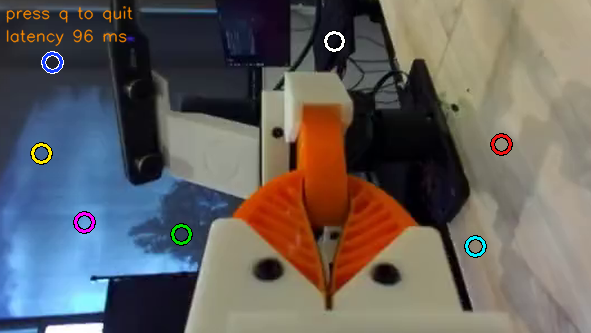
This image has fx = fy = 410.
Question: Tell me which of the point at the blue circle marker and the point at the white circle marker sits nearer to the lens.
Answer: point at the white circle marker

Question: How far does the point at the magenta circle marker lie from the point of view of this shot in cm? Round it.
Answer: 247

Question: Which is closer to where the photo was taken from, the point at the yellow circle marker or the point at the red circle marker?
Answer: point at the red circle marker

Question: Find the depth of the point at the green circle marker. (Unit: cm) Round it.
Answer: 251

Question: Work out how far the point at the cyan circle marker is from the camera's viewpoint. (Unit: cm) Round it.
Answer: 38

